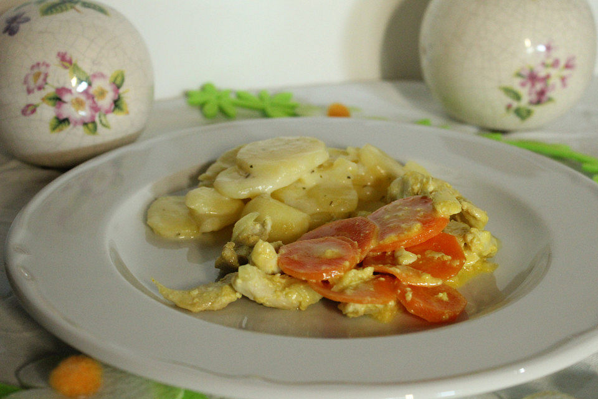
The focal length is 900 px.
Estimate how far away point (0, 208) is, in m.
0.454
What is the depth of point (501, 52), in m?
0.527
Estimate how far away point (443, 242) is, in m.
0.395
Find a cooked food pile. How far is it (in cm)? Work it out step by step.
Pixel: (329, 231)
Edges: (149, 211), (496, 251)
Span in the image = sqrt((496 - 149)**2 + (251 - 211)**2) = 349 px
True span ~ 15.5 cm
Depth = focal length * true span / span in the image = 900 * 15.5 / 349 = 40.0 cm
